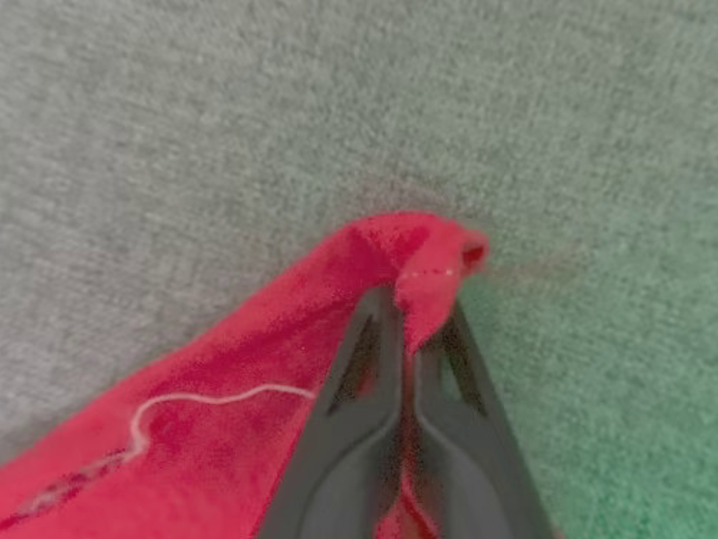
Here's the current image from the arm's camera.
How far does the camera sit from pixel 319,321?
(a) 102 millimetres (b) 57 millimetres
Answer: a
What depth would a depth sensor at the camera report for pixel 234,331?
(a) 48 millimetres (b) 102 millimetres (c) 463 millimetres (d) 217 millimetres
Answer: b
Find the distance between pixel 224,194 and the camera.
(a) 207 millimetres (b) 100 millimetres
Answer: b
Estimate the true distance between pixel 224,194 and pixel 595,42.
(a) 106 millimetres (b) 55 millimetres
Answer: b
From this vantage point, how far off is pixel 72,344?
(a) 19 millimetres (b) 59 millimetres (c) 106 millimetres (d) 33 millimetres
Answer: c
